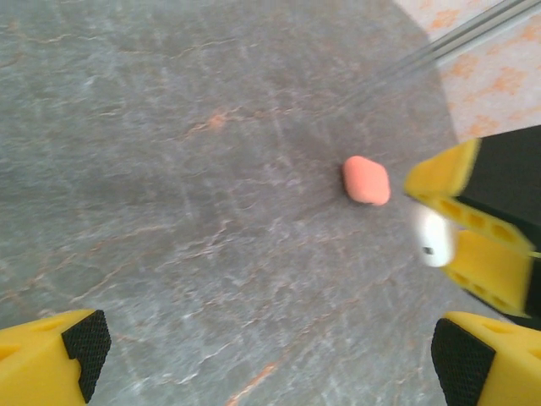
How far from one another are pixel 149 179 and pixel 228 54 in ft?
0.425

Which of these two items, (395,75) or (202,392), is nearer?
(202,392)

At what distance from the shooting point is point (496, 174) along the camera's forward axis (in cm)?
14.5

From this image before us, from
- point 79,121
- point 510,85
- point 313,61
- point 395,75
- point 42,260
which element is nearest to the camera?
point 42,260

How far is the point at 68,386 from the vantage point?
0.079 meters

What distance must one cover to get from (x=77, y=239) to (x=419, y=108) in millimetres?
524

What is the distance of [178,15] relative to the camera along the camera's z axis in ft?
0.765

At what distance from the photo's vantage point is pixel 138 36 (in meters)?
0.206

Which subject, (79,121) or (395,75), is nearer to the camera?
(79,121)

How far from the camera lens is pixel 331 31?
15.22 inches

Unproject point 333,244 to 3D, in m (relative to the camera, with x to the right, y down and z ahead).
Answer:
(0.058, 0.035, 0.287)

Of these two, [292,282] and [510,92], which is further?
[510,92]

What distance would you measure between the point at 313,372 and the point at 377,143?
0.267 meters

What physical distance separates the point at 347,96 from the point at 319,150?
0.342ft

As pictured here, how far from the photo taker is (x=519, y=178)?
13.9 cm

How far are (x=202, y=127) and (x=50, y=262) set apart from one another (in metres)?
0.121

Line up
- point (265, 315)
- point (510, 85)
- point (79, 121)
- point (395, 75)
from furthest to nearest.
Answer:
point (510, 85), point (395, 75), point (265, 315), point (79, 121)

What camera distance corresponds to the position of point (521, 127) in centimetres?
61.0

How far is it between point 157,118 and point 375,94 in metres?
0.317

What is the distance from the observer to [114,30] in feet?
0.644

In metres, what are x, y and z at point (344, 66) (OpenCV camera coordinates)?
(0.091, -0.160, 0.386)

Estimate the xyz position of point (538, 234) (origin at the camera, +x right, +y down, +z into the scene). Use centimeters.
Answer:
(10.5, 1.2, 12.7)

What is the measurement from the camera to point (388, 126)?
1.398 ft
